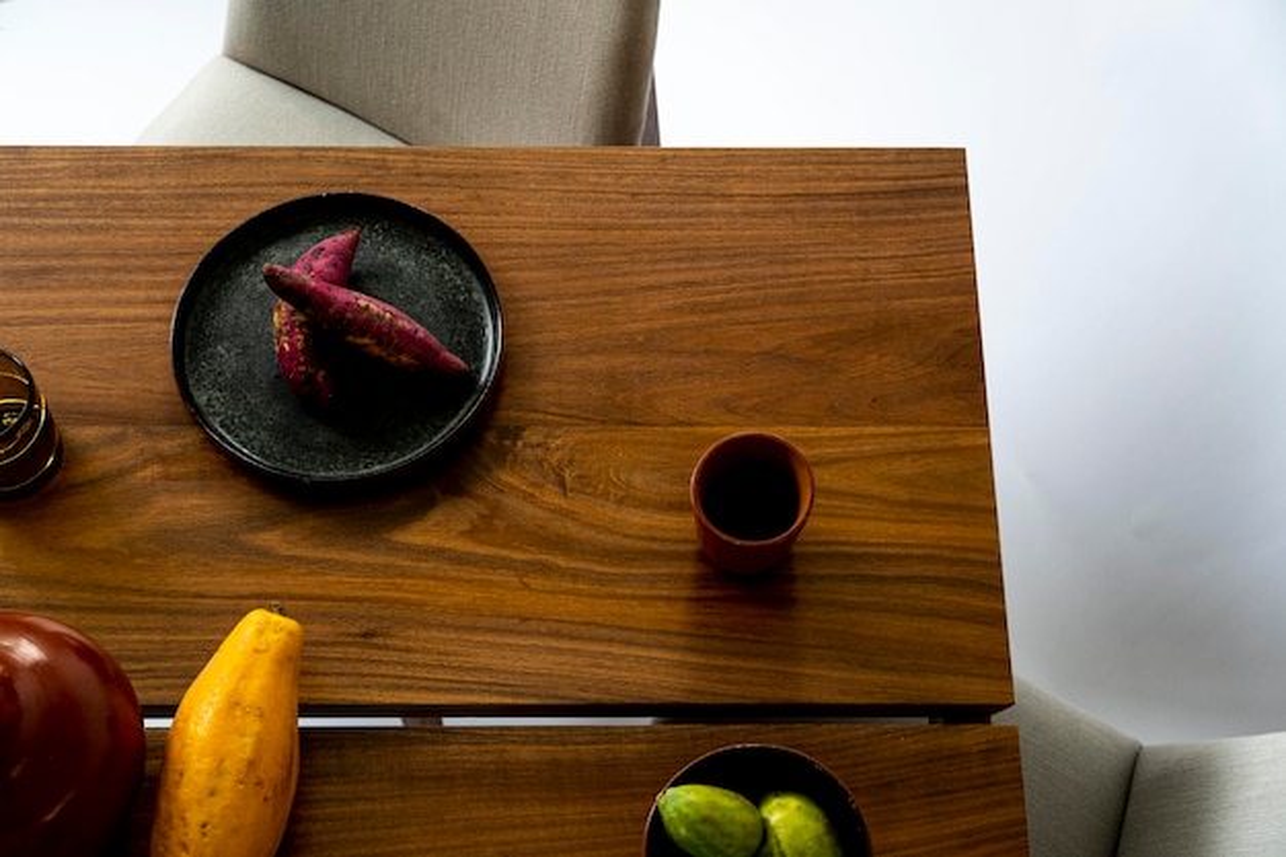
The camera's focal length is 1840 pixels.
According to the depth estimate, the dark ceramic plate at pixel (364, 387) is 1.3 meters from the camera.
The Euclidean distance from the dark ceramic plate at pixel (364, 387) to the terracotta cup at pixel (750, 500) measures 0.3 meters.
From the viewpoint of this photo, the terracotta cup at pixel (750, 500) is 1.2 meters away.
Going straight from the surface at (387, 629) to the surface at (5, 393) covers 0.3 meters.
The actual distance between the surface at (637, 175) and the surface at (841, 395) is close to 0.2 meters.
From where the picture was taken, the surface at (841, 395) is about 1.3 meters away.
